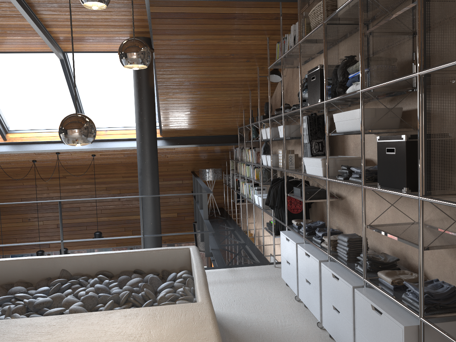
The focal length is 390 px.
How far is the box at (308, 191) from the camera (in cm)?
393.1
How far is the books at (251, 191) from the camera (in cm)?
637.0
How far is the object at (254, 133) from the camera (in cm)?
609.4
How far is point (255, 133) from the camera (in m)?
5.84
